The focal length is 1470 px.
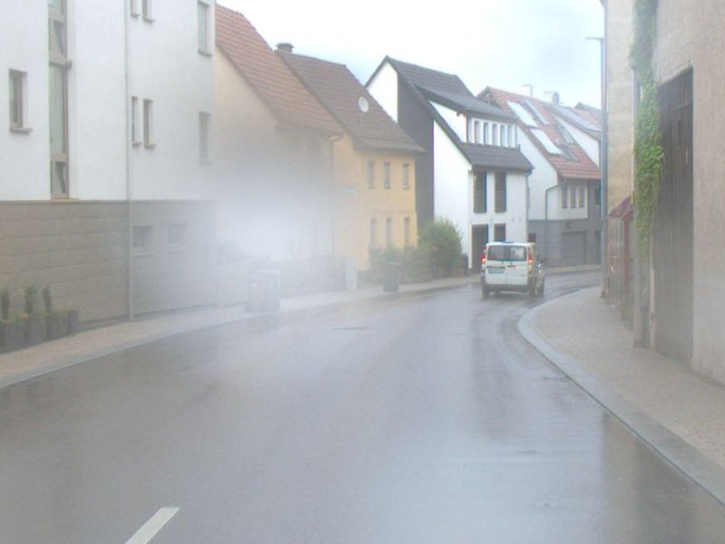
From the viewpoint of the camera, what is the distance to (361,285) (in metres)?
58.1

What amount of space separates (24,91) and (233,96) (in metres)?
23.3

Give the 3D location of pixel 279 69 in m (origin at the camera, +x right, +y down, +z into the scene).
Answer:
(-3.19, -7.45, 56.84)

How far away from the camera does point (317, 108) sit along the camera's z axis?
57027 millimetres

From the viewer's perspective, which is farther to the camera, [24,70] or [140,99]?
[140,99]

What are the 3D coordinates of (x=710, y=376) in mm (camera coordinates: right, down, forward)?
(4271, 1219, 17783)

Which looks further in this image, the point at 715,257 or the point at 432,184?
the point at 432,184

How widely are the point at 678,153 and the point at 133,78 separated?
16.3 m

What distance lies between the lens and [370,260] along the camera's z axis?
63982 mm

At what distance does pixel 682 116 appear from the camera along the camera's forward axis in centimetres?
2006

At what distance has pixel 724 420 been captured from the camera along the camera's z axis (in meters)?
13.2

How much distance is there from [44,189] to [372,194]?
36.8 meters

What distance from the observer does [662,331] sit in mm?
22400

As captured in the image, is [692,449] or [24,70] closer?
[692,449]

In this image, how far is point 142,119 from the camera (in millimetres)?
34553

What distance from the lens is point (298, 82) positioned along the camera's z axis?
58312 mm

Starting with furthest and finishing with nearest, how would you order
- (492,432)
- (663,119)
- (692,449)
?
(663,119)
(492,432)
(692,449)

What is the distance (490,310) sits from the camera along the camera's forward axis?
5018cm

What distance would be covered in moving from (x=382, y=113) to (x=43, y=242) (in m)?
42.3

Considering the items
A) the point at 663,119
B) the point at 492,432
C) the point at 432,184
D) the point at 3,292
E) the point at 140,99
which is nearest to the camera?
the point at 492,432

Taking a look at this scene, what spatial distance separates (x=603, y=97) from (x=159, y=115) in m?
17.9

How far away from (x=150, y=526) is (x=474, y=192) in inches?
2789

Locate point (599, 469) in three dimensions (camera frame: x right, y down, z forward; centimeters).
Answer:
(172, 136, 1055)
